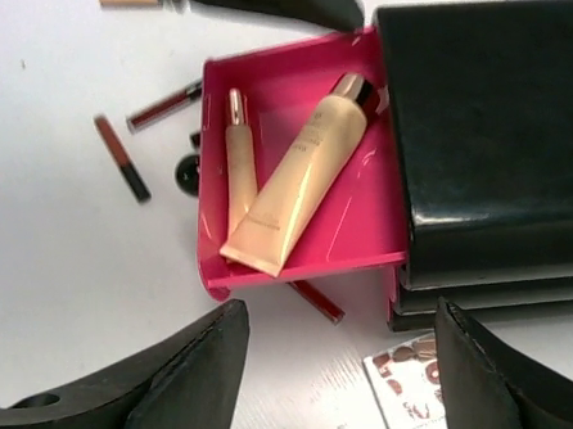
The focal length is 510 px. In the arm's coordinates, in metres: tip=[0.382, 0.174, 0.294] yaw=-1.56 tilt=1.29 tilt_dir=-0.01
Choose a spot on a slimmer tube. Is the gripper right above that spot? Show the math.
Slimmer tube: at (239, 147)
Spot straight below the gripper: (334, 414)
Error right in the image ≈ -0.068 m
Error up in the image ≈ 0.158 m
Image right, in the arm's axes = (cos(yaw), sin(yaw)) = (cos(-1.56), sin(-1.56)) = (0.011, -1.000)
Image up, in the arm's axes = (-sin(yaw), cos(yaw)) = (1.000, 0.011)
Move = error right × image right + error up × image up = -0.068 × (0.011, -1.000) + 0.158 × (1.000, 0.011) = (0.157, 0.070) m
New position = tip + move = (0.382, 0.174) + (0.157, 0.070) = (0.539, 0.244) m
Distance to move = √(0.157² + 0.070²) = 0.172 m
Lined up (within 0.02 m)? 0.172 ≥ 0.02, so no
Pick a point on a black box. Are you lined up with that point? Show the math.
Black box: at (542, 120)
Spot straight below the gripper: (334, 414)
Error right in the image ≈ 0.117 m
Error up in the image ≈ 0.146 m
Image right, in the arm's axes = (cos(yaw), sin(yaw)) = (cos(-1.56), sin(-1.56)) = (0.011, -1.000)
Image up, in the arm's axes = (-sin(yaw), cos(yaw)) = (1.000, 0.011)
Move = error right × image right + error up × image up = 0.117 × (0.011, -1.000) + 0.146 × (1.000, 0.011) = (0.147, -0.115) m
New position = tip + move = (0.382, 0.174) + (0.147, -0.115) = (0.529, 0.059) m
Distance to move = √(0.147² + (-0.115)²) = 0.187 m
Lined up (within 0.02 m)? 0.187 ≥ 0.02, so no
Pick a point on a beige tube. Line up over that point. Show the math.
Beige tube: at (298, 180)
Spot straight below the gripper: (334, 414)
Error right in the image ≈ -0.026 m
Error up in the image ≈ 0.122 m
Image right, in the arm's axes = (cos(yaw), sin(yaw)) = (cos(-1.56), sin(-1.56)) = (0.011, -1.000)
Image up, in the arm's axes = (-sin(yaw), cos(yaw)) = (1.000, 0.011)
Move = error right × image right + error up × image up = -0.026 × (0.011, -1.000) + 0.122 × (1.000, 0.011) = (0.122, 0.027) m
New position = tip + move = (0.382, 0.174) + (0.122, 0.027) = (0.504, 0.201) m
Distance to move = √(0.122² + 0.027²) = 0.125 m
Lined up already (within 0.02 m)? 0.125 ≥ 0.02, so no
